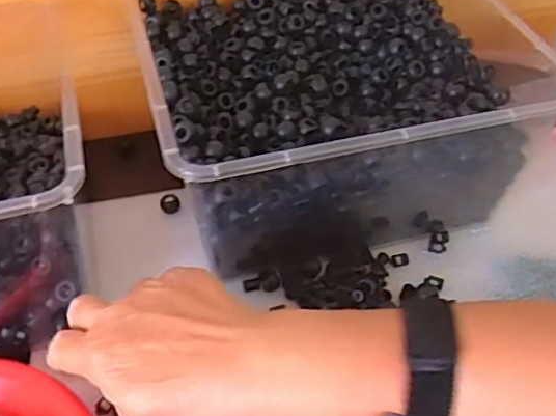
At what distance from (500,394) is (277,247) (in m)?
0.250

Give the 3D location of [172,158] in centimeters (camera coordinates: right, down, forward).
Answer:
(-6.2, -3.0, 35.8)

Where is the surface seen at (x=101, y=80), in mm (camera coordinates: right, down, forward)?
(-174, -126, 594)

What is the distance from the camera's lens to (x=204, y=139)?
442 millimetres

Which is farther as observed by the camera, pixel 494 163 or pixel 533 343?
pixel 494 163

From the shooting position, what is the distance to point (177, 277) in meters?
0.336

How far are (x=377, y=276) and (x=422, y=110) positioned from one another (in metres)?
0.141

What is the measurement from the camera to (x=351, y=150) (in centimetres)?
37.5

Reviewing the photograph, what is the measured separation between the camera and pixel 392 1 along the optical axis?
0.566 metres

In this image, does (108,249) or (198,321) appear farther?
(108,249)

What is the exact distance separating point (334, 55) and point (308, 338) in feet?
1.105

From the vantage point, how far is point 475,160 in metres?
0.442

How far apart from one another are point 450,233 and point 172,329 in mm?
284

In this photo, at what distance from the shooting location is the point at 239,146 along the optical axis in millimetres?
465

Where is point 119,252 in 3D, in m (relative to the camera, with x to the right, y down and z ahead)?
(-0.137, 0.039, 0.523)

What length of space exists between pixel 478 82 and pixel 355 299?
0.700ft

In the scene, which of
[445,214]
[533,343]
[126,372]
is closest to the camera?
[533,343]

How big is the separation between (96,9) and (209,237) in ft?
0.881

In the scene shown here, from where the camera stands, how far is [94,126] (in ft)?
1.995

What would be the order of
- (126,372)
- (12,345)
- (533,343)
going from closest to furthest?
(533,343)
(126,372)
(12,345)

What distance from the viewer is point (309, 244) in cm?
47.2

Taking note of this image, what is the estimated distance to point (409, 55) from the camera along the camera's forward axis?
0.536 meters

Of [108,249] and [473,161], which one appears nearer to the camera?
[473,161]
